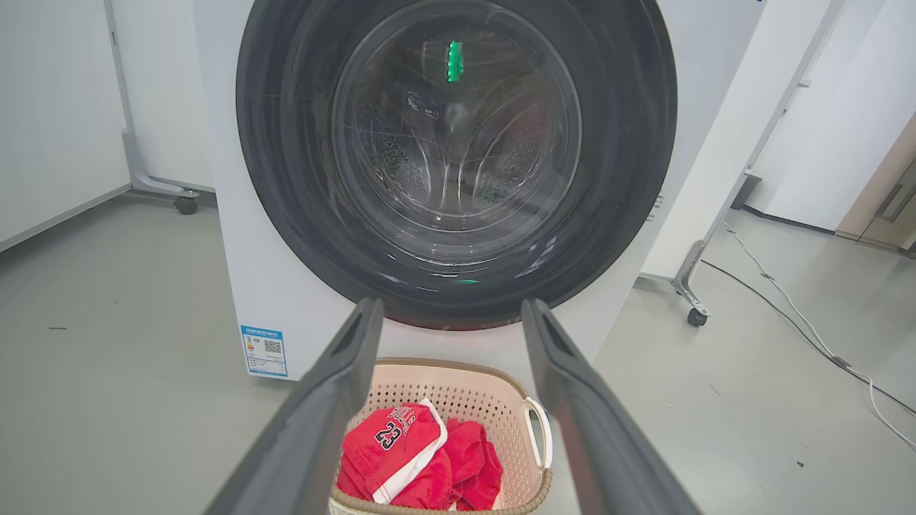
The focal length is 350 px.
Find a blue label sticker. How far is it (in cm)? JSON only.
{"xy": [262, 340], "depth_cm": 54.5}
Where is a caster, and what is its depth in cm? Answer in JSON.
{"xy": [695, 317], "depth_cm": 96.9}
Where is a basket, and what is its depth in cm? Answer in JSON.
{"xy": [475, 394], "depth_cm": 55.7}
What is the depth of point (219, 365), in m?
0.597
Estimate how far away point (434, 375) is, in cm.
56.1
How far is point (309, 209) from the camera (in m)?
0.431
